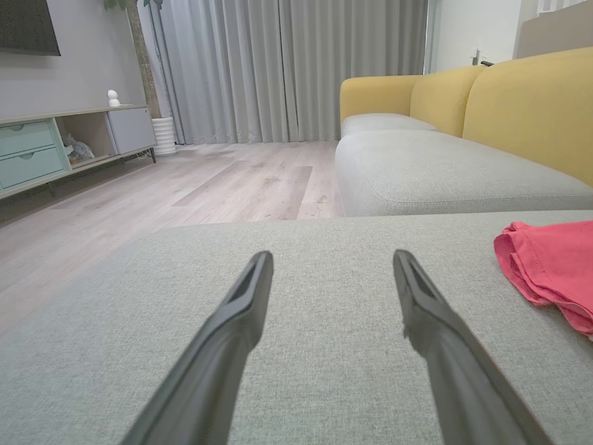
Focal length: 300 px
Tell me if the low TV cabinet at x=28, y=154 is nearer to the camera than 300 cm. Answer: Yep.
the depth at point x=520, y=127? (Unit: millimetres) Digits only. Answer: 1004
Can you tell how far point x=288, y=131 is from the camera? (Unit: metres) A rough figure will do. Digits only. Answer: 3.71
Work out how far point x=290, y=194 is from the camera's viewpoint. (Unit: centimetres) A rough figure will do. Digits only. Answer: 182
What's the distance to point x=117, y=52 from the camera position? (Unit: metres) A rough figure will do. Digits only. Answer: 2.91
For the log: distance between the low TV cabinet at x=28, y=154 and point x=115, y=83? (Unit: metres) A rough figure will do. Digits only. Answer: 1.44
